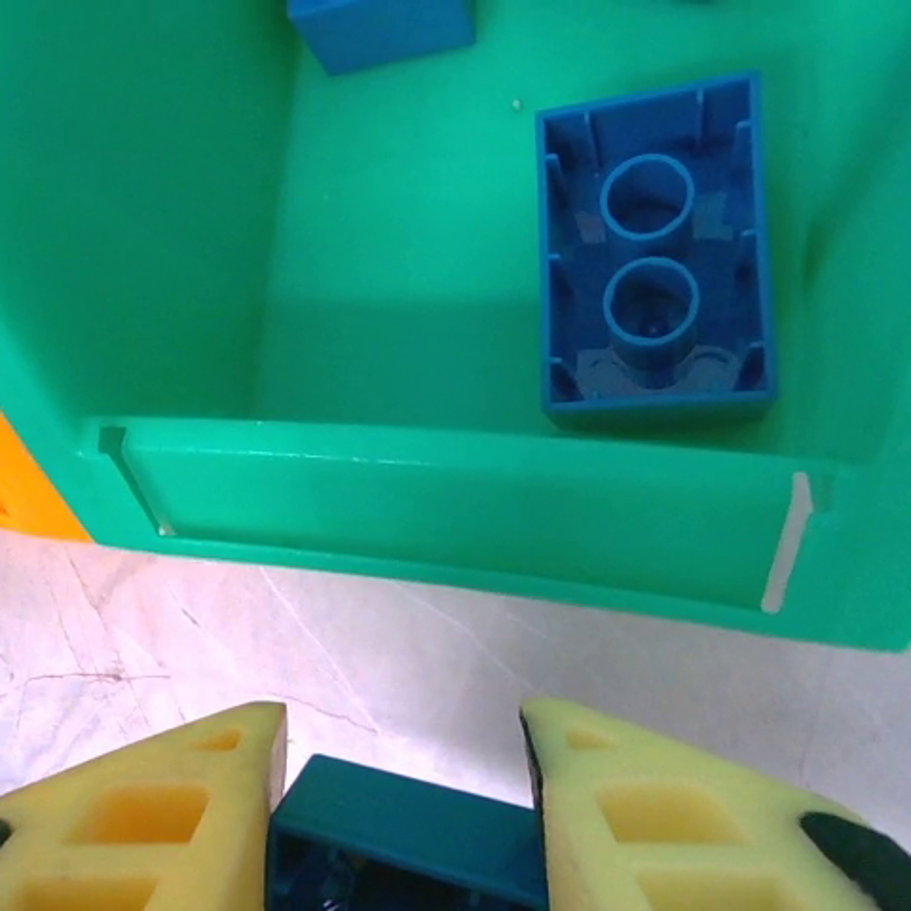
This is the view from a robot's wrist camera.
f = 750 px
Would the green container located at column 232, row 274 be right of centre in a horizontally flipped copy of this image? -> yes
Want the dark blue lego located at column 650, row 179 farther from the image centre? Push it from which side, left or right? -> left
